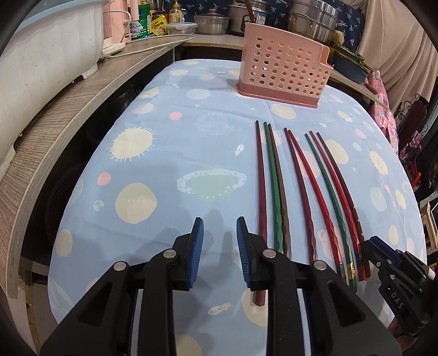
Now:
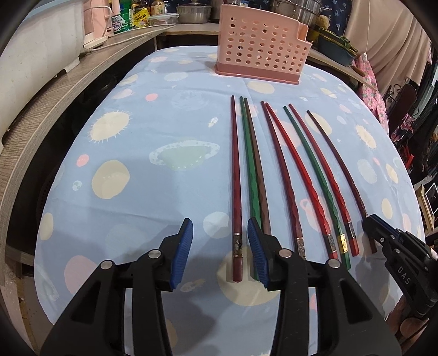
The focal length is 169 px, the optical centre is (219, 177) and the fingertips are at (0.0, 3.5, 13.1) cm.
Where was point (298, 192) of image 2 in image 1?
[317, 224]
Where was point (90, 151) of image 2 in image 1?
[112, 170]
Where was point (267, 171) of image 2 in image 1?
[291, 204]
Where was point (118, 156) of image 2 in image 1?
[144, 179]
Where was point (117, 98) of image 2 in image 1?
[138, 113]
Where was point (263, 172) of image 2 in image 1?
[287, 205]
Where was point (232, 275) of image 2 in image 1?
[254, 299]
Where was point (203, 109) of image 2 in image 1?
[228, 135]
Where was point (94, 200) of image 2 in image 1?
[118, 223]
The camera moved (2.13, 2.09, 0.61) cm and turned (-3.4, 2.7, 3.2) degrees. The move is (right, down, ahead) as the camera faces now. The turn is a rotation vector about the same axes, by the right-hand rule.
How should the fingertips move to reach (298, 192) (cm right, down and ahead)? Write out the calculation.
In image 1: (317, 224)
Lens distortion: too large to triangulate
Depth ≈ 16.1 cm
Right of the camera ≈ 8.2 cm
Down from the camera ≈ 1.6 cm
From the fingertips = (right, down, depth) - fingertips = (8.2, 1.6, 16.1) - (0.0, 3.5, 13.1) = (8.2, -1.9, 3.0) cm
If I closed now, would that point be between the fingertips? no
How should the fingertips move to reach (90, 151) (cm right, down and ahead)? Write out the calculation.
In image 1: (112, 170)
Lens distortion: too large to triangulate
Depth ≈ 16.6 cm
Right of the camera ≈ -16.4 cm
Down from the camera ≈ -3.2 cm
From the fingertips = (right, down, depth) - fingertips = (-16.4, -3.2, 16.6) - (0.0, 3.5, 13.1) = (-16.4, -6.7, 3.5) cm
If I closed now, would that point be between the fingertips? no
